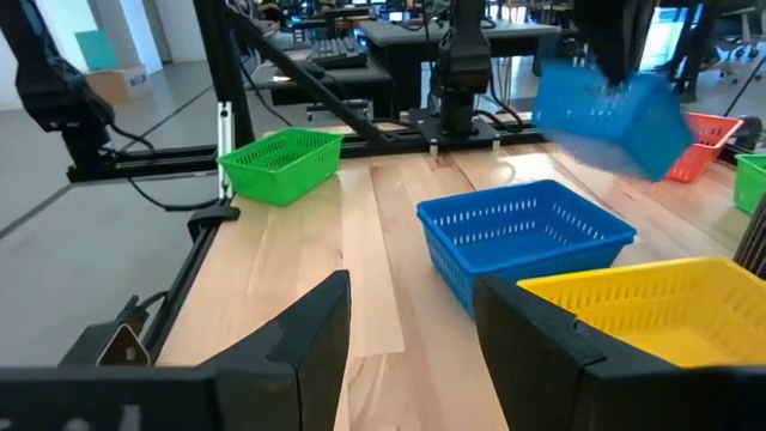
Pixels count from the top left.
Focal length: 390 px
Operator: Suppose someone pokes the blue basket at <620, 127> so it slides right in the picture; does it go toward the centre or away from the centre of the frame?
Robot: away from the centre
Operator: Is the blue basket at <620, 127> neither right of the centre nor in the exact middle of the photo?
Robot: no
